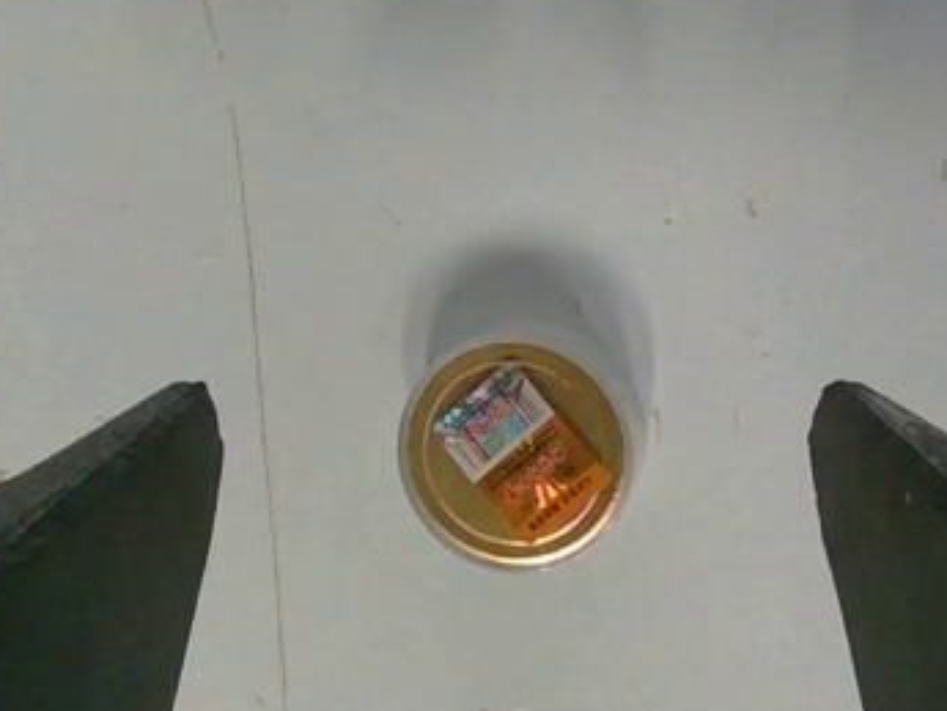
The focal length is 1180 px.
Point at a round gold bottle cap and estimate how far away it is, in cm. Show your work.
Location: (514, 448)
Opposite edges: (402, 455), (627, 455)
Apparent size = 627 - 402 = 225 px
Real size ≈ 3.7 cm
Distance = focal length * real size / apparent size = 1180 * 3.7 / 225 = 19.4 cm
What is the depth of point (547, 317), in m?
0.203
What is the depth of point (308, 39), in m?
0.210
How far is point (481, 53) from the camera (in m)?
0.203
